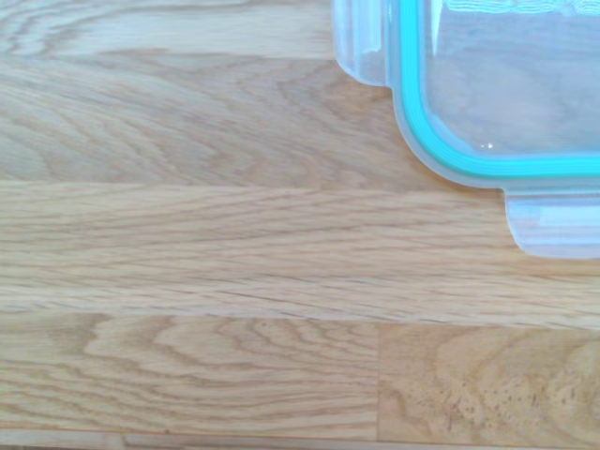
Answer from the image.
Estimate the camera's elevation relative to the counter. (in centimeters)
21.6
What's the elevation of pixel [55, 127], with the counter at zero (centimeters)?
0.0
